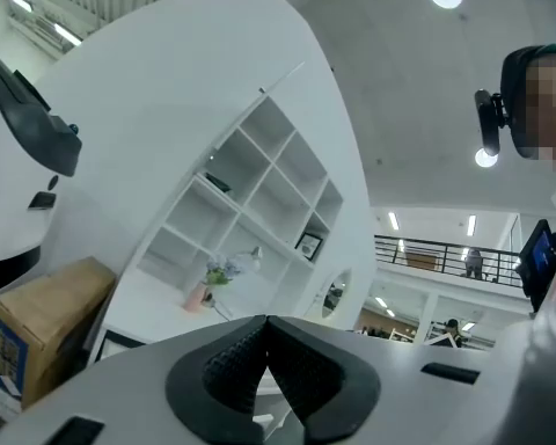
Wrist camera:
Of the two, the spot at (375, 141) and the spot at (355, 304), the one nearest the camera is the spot at (355, 304).
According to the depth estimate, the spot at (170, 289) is 2 ft from the camera.
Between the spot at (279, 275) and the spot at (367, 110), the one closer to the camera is the spot at (279, 275).
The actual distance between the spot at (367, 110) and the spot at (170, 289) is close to 17 ft.
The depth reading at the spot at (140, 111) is 2 ft.
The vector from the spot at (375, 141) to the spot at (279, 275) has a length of 16 ft.
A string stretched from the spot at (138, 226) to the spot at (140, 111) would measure 2 ft.
